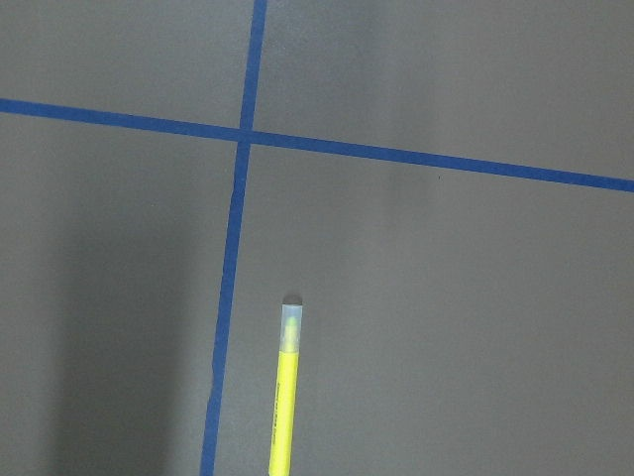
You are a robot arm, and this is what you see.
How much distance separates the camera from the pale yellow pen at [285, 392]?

35.8 cm

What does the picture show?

A bright yellow stick-like object with a clear, dark-tipped end lies on a grey surface marked with crossing blue lines.

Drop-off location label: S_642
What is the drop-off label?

S_642

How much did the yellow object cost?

The photo can't tell me its price.

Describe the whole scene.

A plain grey surface is crossed by two blue lines that meet in the upper left part of the view. Below the crossing, to the right of the upright line, lies a slim yellow object with a translucent section and a dark tip at its upper end. The rest of the surface looks empty.

